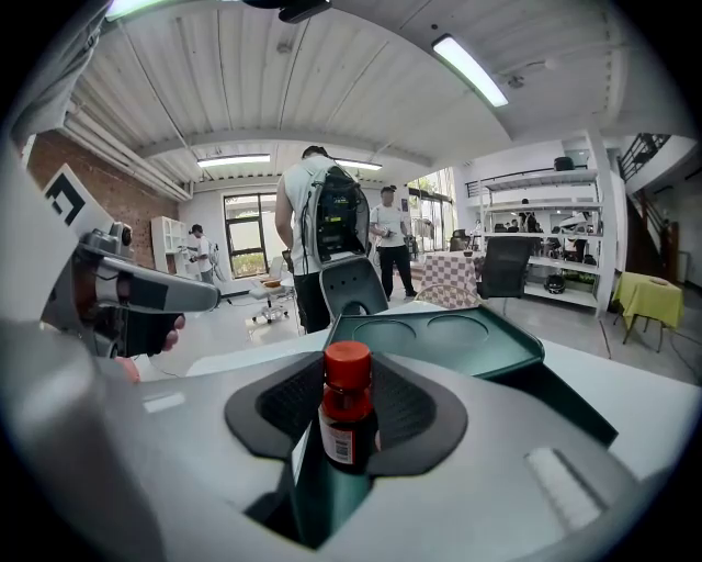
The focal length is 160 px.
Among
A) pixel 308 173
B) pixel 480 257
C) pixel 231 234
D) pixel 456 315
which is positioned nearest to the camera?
pixel 456 315

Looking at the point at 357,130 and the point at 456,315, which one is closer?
the point at 456,315

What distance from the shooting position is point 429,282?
202.2cm

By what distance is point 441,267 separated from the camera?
1.81m

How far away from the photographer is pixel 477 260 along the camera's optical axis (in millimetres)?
1478

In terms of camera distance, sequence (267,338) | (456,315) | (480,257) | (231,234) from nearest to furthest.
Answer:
(456,315)
(480,257)
(267,338)
(231,234)

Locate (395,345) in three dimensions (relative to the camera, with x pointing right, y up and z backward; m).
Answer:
(0.058, -0.085, -0.192)

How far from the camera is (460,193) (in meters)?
4.87

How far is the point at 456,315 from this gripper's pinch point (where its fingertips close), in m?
0.22

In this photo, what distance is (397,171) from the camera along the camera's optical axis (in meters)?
4.24

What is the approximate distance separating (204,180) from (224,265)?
233.8cm

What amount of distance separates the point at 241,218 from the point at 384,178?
14.610ft

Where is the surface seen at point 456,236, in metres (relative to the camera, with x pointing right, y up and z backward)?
(2.344, 0.858, -3.181)

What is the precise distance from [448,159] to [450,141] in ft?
2.08

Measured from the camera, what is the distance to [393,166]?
386.2 cm

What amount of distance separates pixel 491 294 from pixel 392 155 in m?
3.25

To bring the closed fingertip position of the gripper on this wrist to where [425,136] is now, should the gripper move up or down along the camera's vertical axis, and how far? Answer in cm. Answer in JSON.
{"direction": "up", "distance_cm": 273.4}

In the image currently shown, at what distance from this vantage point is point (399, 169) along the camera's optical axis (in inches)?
160.47

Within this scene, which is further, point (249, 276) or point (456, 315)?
point (249, 276)

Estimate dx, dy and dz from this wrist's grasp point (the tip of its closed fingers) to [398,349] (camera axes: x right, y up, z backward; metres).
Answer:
(0.067, -0.034, -0.077)

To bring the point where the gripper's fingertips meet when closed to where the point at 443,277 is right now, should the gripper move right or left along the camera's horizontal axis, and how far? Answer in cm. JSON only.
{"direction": "right", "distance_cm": 112.7}

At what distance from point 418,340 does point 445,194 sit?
260.24 inches

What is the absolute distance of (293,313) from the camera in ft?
9.31

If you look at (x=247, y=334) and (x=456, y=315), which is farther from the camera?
(x=247, y=334)

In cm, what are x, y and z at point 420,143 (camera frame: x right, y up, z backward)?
(148.1, 272.9, -272.0)

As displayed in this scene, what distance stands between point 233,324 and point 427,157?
5.51 m

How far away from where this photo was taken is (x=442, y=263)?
5.877 feet
